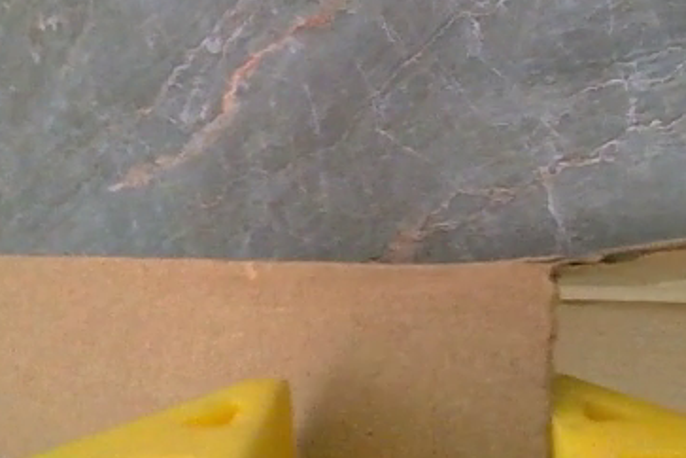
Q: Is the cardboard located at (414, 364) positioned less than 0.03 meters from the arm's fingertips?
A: Yep.
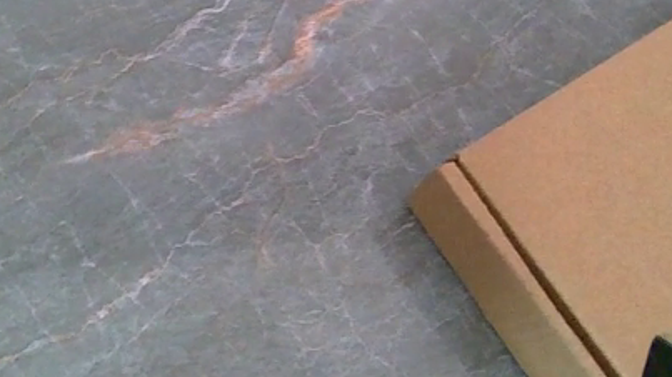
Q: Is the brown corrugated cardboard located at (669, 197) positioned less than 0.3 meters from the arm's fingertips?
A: Yep.
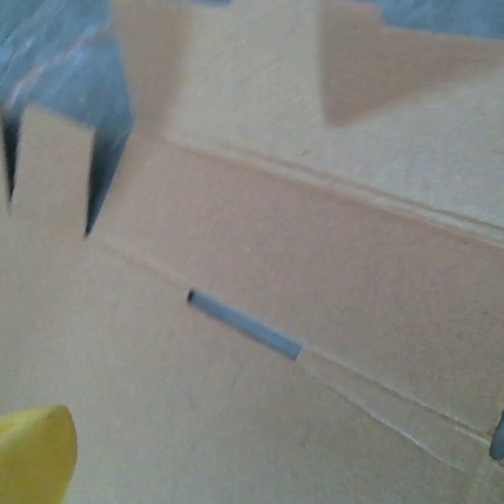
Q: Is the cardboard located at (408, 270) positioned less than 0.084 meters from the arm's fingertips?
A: Yep.
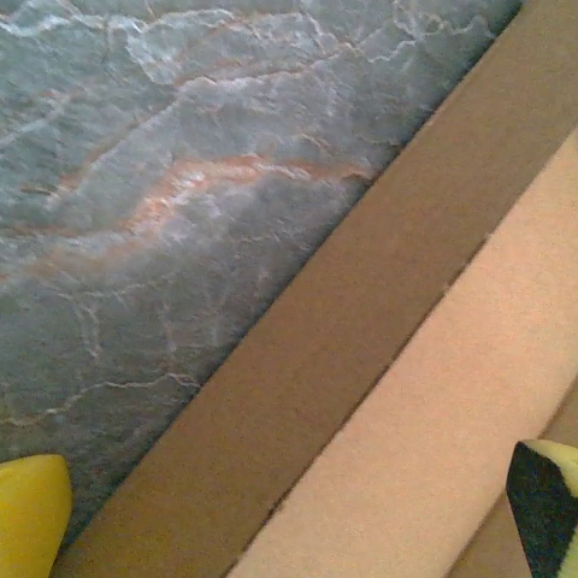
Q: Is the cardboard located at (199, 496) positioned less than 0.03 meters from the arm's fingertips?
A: Yep.
